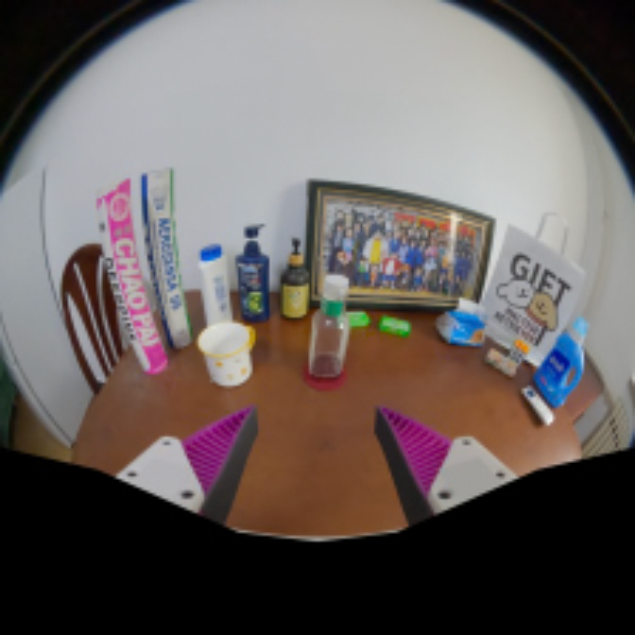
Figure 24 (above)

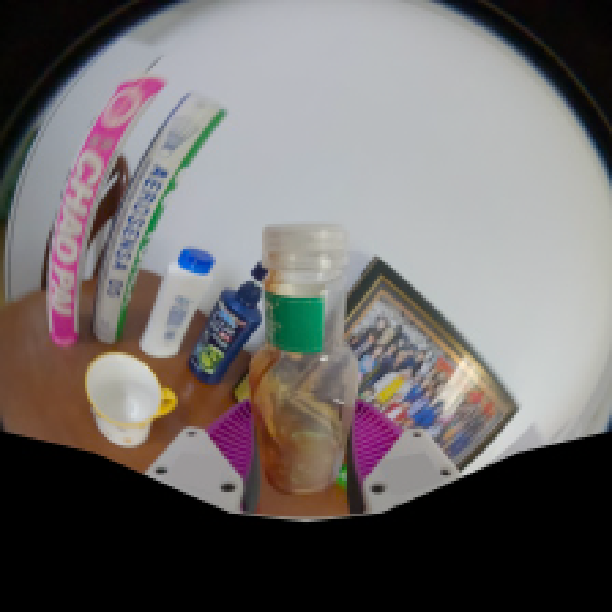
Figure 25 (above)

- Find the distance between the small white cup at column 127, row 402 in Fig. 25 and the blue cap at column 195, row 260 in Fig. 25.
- 22 cm
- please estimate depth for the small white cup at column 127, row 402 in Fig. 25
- 22 cm
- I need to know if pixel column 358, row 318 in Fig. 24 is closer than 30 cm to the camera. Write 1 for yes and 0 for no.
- 0
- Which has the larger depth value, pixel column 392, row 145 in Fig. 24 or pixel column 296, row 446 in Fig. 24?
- pixel column 392, row 145 in Fig. 24
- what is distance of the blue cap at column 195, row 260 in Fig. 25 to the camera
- 29 cm
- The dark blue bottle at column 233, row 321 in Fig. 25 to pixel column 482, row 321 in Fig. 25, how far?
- 52 cm
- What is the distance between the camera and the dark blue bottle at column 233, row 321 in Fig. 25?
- 33 cm
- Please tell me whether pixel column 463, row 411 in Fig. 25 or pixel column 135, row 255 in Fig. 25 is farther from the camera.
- pixel column 463, row 411 in Fig. 25
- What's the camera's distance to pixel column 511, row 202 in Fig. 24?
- 63 cm
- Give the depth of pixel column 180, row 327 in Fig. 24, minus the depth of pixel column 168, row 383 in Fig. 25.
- 15 cm
